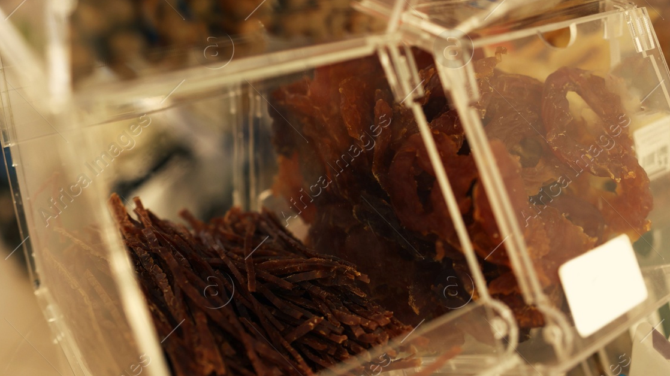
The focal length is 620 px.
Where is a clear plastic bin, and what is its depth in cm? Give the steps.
Location: (575, 175)
Edges: (537, 19), (618, 333)
Size in the image = √((618 − 537)² + (333 − 19)²) = 324 px
Actual size ≈ 20.7 cm
Depth = focal length × actual size ÷ size in the image = 620 × 20.7 ÷ 324 = 39.6 cm
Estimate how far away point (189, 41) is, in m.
0.504
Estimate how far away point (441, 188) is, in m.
0.385
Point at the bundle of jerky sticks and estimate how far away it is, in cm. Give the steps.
Location: (246, 304)
Edges: (133, 263), (407, 333)
Size in the image = √((407 − 133)² + (333 − 263)²) = 283 px
Actual size ≈ 16.5 cm
Depth = focal length × actual size ÷ size in the image = 620 × 16.5 ÷ 283 = 36.1 cm
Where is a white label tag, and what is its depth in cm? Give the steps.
Location: (602, 285)
Edges: (576, 330), (629, 239)
Size in the image = √((629 − 576)² + (330 − 239)²) = 105 px
Actual size ≈ 6.6 cm
Depth = focal length × actual size ÷ size in the image = 620 × 6.6 ÷ 105 = 39.0 cm
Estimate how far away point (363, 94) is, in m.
0.429
